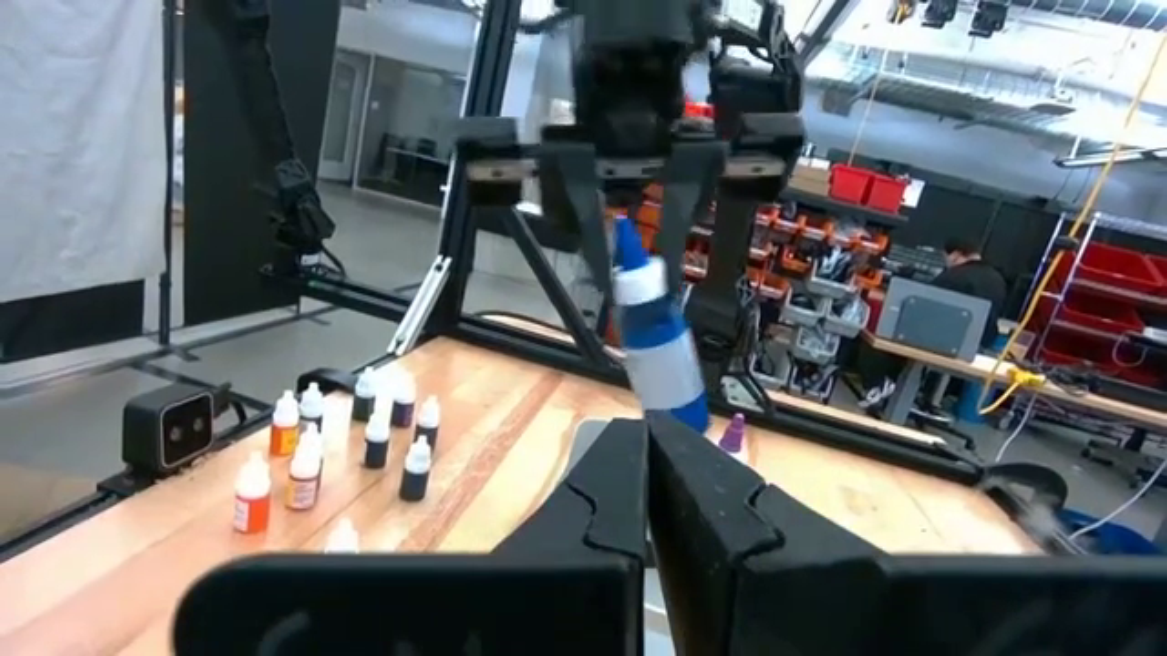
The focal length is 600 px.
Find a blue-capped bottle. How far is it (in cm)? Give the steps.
Position in the image: (662, 365)
Edges: (620, 336), (683, 319)
Span in the image = sqrt((683 - 620)^2 + (336 - 319)^2) = 65 px
Physical span: about 3.2 cm
Distance from the camera = focal length * physical span / span in the image = 600 * 3.2 / 65 = 29.5 cm
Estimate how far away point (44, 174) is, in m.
1.730
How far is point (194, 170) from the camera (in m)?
2.171
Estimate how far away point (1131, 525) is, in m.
2.571
